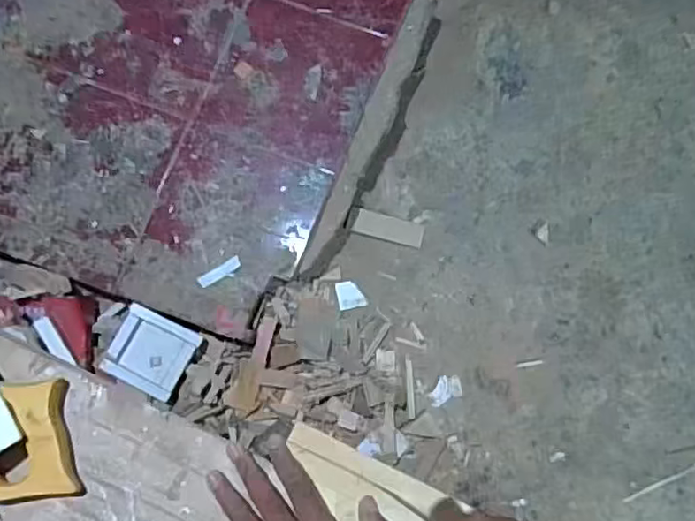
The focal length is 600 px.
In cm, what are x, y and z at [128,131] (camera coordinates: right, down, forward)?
(-41.6, -24.7, 117.7)

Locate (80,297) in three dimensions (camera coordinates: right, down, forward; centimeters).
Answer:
(-50.7, 7.1, 117.7)

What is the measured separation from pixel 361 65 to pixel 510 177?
385 millimetres

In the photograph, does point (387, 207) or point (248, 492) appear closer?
point (248, 492)

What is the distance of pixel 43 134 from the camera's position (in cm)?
117.7

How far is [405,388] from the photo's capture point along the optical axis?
3.893 ft

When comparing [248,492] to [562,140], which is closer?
[248,492]

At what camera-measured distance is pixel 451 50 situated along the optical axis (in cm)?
130.1

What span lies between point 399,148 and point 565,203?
0.367 metres

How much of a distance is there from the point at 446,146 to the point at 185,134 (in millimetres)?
530

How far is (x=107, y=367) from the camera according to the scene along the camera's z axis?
111.7 cm

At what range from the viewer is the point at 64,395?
0.527m

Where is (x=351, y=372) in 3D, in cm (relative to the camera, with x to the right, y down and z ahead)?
(0.9, 22.0, 117.9)

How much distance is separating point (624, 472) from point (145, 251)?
1023 mm

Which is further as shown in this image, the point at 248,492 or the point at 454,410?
the point at 454,410

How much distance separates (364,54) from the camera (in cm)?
117.3

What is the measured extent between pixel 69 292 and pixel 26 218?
161 millimetres

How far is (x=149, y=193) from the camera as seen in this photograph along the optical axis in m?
1.159

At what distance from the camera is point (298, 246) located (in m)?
1.139

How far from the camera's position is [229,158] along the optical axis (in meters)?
1.160

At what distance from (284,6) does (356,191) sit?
389 mm
